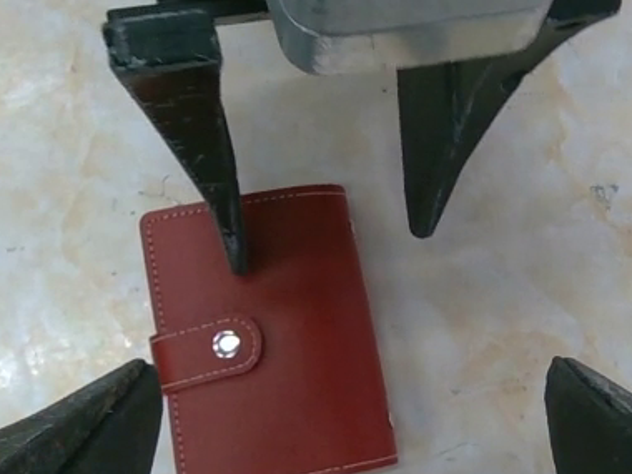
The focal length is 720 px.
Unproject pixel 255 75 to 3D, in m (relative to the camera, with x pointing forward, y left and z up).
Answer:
(0.302, 0.024, 0.066)

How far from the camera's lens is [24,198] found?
29.0 centimetres

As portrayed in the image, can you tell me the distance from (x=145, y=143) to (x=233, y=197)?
96 mm

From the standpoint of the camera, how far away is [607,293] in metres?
0.28

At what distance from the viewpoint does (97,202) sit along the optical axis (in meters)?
0.29

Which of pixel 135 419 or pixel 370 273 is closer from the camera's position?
pixel 135 419

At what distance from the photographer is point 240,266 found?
0.819ft

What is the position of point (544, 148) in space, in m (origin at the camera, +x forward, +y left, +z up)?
(0.294, -0.095, 0.036)

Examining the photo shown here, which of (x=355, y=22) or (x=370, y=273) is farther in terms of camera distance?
(x=370, y=273)

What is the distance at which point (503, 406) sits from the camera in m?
0.27

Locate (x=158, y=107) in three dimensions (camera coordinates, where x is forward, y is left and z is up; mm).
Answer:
(167, 35, 29)

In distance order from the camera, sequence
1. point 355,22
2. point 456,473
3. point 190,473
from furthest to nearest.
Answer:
point 456,473 > point 190,473 > point 355,22

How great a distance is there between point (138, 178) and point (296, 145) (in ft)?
0.21

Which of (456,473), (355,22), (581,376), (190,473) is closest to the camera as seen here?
(355,22)

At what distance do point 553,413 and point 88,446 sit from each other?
8.9 cm

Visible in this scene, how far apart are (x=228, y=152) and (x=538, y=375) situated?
15.4 centimetres

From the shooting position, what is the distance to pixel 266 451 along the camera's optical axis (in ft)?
0.80

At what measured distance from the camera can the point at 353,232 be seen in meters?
0.27

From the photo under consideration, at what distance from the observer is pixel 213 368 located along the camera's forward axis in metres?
0.25

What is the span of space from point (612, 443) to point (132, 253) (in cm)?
21.3

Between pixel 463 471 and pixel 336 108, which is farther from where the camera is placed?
pixel 336 108

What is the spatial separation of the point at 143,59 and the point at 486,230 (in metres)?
0.18

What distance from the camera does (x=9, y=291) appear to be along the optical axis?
0.922 ft
